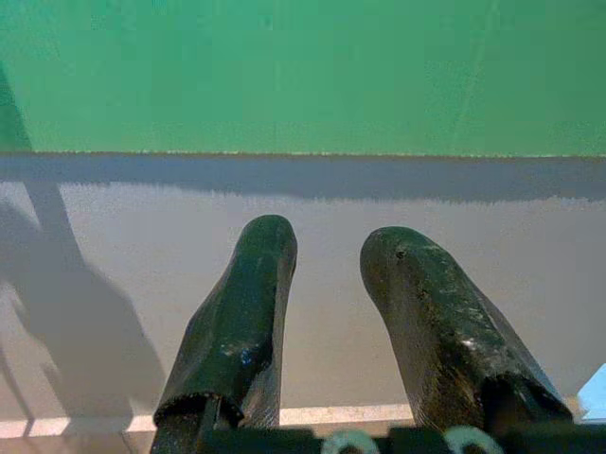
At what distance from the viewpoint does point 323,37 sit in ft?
0.699

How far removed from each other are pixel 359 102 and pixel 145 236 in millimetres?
196

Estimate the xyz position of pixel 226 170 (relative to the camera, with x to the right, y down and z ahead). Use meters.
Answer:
(-0.054, -0.038, 0.274)

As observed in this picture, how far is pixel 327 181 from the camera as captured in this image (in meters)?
0.284

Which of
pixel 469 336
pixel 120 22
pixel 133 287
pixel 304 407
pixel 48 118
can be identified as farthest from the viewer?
pixel 304 407

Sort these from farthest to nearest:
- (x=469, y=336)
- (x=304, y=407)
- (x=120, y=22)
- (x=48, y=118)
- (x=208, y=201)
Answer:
1. (x=304, y=407)
2. (x=208, y=201)
3. (x=48, y=118)
4. (x=120, y=22)
5. (x=469, y=336)

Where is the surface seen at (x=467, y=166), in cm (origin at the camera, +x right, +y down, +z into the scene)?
(12.1, -4.2, 28.3)

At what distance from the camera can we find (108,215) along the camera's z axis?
11.56 inches

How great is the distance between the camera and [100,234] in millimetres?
305

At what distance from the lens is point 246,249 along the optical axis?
78mm

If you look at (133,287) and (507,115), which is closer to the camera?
(507,115)

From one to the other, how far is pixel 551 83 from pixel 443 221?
0.400 ft

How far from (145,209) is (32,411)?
36.0 cm

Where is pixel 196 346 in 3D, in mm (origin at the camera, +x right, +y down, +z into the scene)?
(-17, 20, 61)

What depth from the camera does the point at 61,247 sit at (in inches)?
12.26

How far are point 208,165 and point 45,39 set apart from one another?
113mm

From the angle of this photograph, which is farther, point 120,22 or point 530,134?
point 530,134

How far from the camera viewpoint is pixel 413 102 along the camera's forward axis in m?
0.240

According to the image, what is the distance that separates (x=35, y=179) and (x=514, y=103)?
12.94 inches

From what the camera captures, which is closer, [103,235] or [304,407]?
[103,235]

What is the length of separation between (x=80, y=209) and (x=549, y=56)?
0.333m

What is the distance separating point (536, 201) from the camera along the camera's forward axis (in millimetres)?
308

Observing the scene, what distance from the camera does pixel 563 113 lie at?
250 mm
